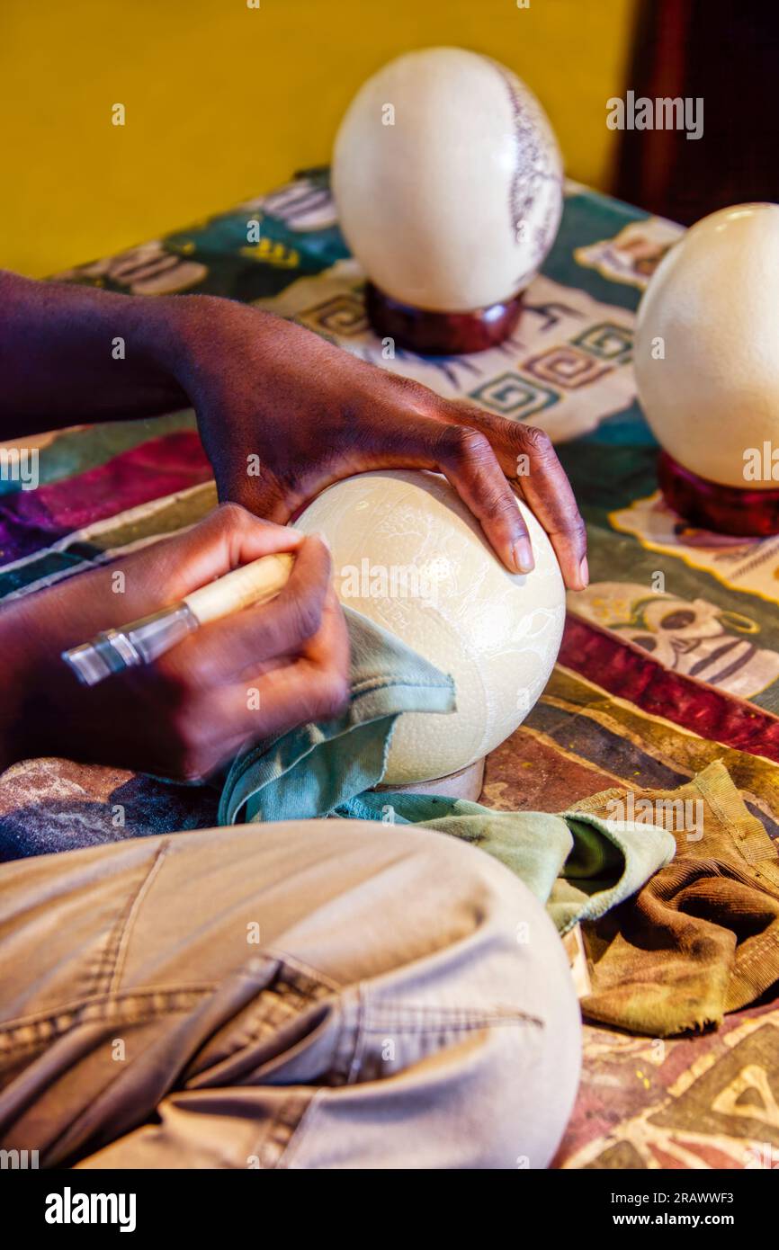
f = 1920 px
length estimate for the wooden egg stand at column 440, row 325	3.7 inches.
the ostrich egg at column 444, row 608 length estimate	5.0 inches.
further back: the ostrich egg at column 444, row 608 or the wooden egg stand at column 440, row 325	The wooden egg stand.
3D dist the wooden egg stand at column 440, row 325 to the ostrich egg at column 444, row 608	18.0 inches.
